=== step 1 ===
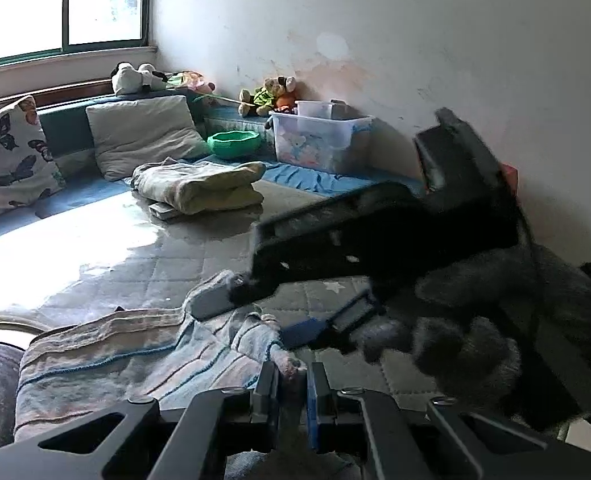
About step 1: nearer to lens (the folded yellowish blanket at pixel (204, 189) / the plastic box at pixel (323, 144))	the folded yellowish blanket
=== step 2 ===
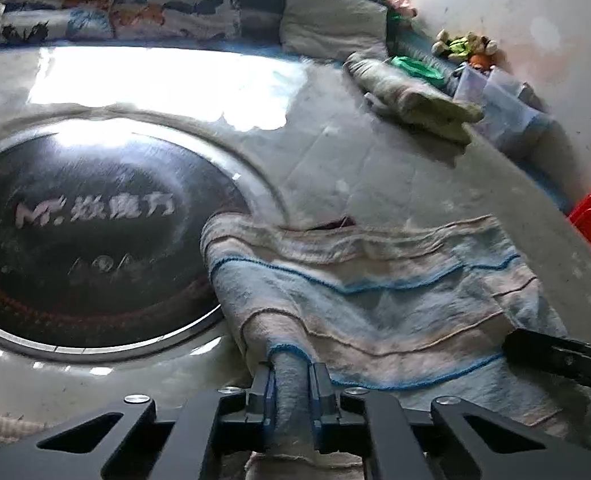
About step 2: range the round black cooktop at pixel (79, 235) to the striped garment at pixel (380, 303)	0.19 m
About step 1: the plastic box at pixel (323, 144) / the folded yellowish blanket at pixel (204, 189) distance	1.37 m
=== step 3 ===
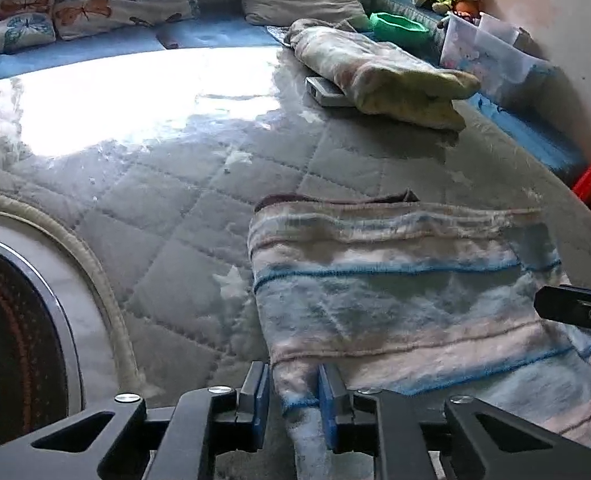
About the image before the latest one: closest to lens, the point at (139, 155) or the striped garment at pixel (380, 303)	the striped garment at pixel (380, 303)
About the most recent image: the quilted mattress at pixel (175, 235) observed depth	0.24 m
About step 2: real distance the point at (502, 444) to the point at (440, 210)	0.36 m
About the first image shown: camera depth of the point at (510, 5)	1.41 m
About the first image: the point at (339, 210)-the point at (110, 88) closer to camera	the point at (339, 210)
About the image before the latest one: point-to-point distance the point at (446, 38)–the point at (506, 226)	2.04 m
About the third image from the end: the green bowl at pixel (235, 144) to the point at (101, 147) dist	0.69 m
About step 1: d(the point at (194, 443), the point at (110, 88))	2.72 m
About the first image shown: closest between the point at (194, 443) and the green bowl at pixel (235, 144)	the point at (194, 443)
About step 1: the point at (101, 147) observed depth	1.98 m
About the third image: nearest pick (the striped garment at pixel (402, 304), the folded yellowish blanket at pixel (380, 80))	the striped garment
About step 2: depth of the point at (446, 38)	2.06 m
